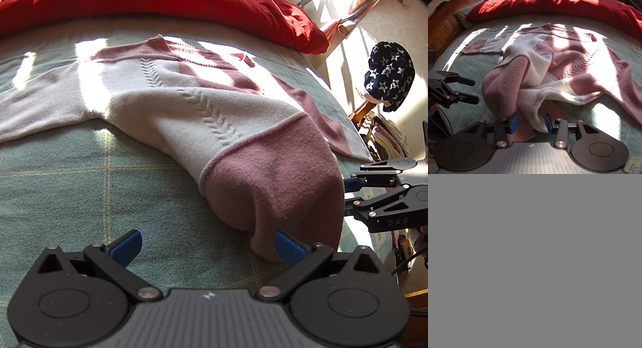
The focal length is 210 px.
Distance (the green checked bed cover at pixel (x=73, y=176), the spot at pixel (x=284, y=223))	0.221m.
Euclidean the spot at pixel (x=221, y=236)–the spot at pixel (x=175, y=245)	0.055m.
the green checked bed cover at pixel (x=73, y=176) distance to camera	0.190m.
